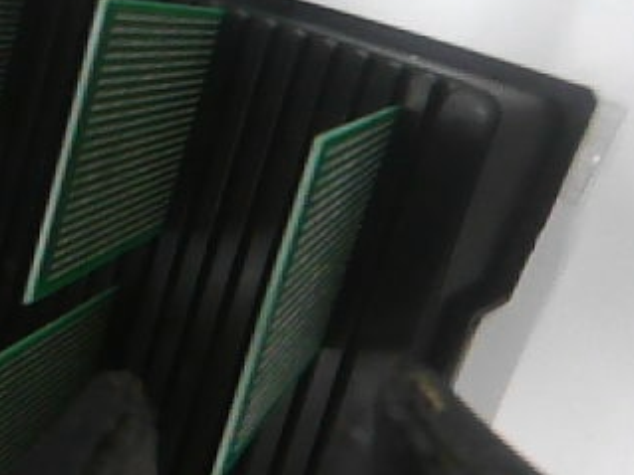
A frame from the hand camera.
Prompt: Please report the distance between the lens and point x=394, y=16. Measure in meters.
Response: About 0.262 meters from the camera.

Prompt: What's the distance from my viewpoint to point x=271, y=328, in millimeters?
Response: 167 millimeters from the camera.

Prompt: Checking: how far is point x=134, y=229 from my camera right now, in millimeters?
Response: The camera is 236 millimeters from point x=134, y=229.

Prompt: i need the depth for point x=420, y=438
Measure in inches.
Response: Around 4.0 inches.

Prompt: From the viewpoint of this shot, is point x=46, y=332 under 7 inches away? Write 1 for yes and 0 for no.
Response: 0

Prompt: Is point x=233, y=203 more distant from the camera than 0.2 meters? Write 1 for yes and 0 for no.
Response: 1

